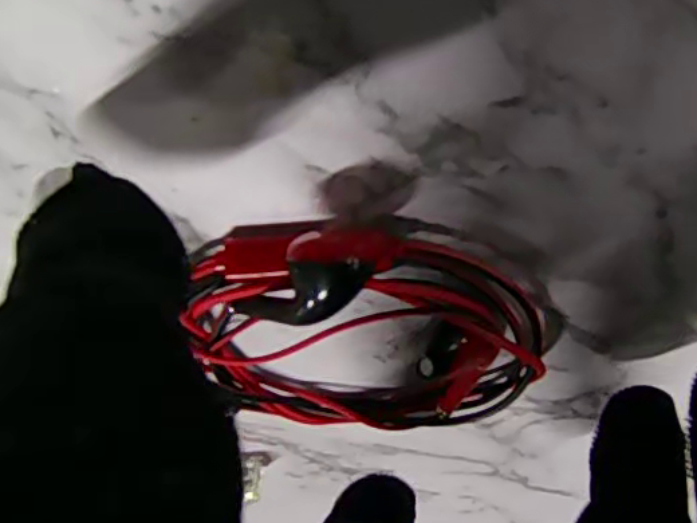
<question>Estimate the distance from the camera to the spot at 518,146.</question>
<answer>I'd say 12.0 centimetres.</answer>
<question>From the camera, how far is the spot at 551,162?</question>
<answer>12.3 centimetres.</answer>
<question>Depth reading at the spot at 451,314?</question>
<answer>Depth: 14.5 centimetres.</answer>
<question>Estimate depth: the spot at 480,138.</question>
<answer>About 12.0 centimetres from the camera.</answer>
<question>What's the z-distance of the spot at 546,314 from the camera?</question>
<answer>It's about 15.8 centimetres away.</answer>
